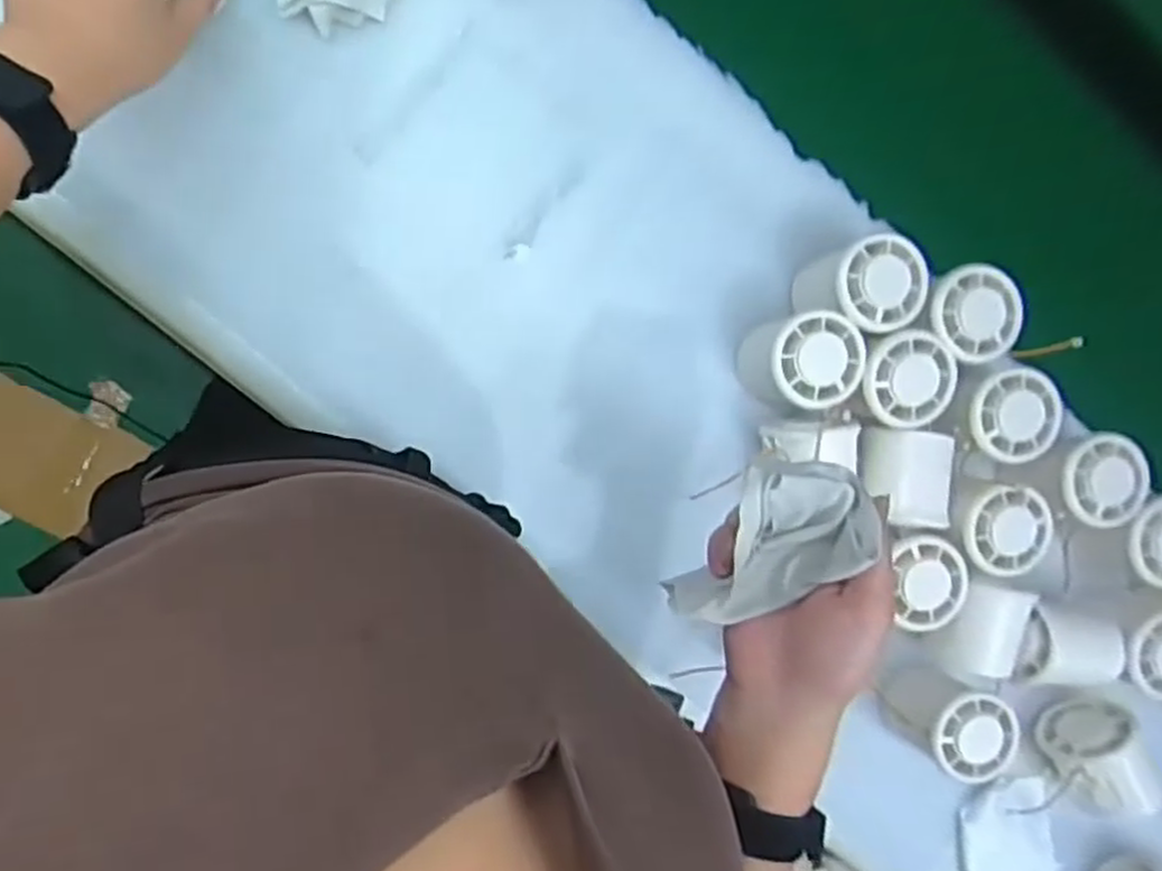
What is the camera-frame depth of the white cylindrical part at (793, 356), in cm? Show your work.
Opposite edges: (734, 362), (865, 362)
Physical size across the line of sight ≈ 7.9 cm
Size in the image = 865 - 734 = 131 px
Focal length ≈ 790 px
Depth = focal length · physical size / size in the image = 790 · 7.9 / 131 = 47.6 cm
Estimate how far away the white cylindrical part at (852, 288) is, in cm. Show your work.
Opposite edges: (792, 284), (930, 283)
Physical size across the line of sight ≈ 8.3 cm
Size in the image = √((930 - 792)² + (284 - 283)²) = 138 px
Depth = focal length · physical size / size in the image = 790 · 8.3 / 138 = 47.5 cm
